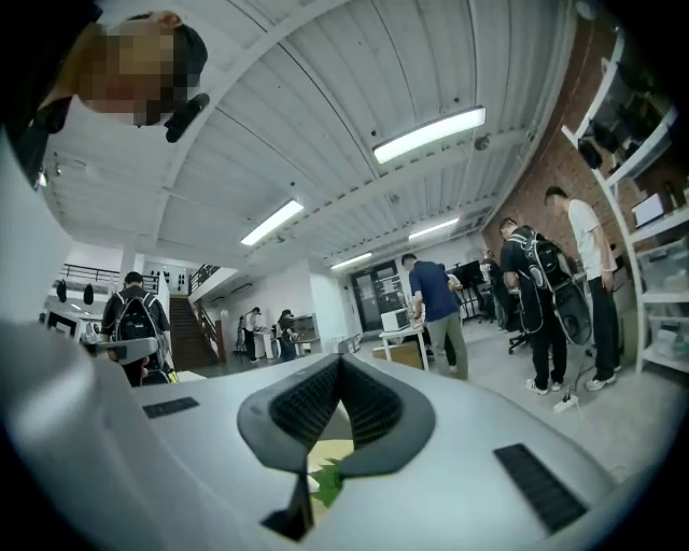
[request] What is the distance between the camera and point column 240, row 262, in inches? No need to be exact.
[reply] The depth is 144 inches.
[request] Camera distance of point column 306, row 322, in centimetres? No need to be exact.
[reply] 401 centimetres.
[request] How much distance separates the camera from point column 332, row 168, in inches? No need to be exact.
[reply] Estimated at 74 inches.
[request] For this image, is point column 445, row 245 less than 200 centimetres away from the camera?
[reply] No
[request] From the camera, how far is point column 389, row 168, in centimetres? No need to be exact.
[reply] The depth is 201 centimetres.
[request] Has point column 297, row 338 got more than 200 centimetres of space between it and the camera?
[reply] Yes
